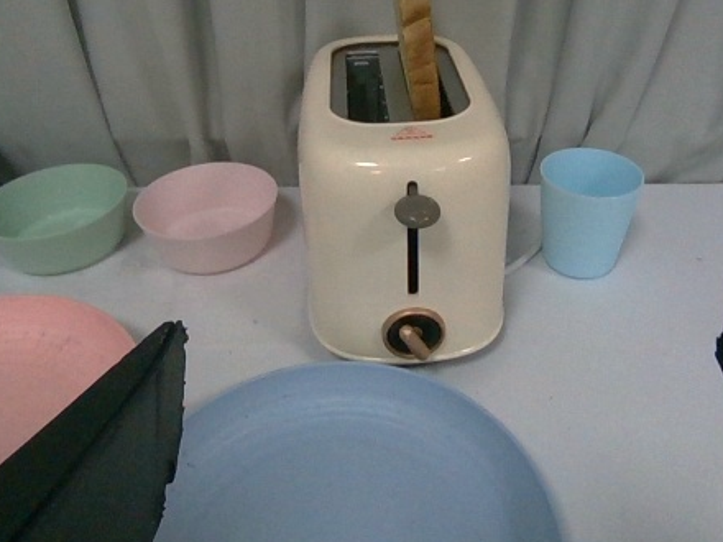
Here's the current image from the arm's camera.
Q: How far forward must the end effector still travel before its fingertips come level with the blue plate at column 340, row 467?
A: About 160 millimetres.
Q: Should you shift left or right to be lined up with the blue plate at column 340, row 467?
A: Left.
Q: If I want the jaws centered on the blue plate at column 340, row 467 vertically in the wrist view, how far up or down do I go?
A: 255 millimetres down.
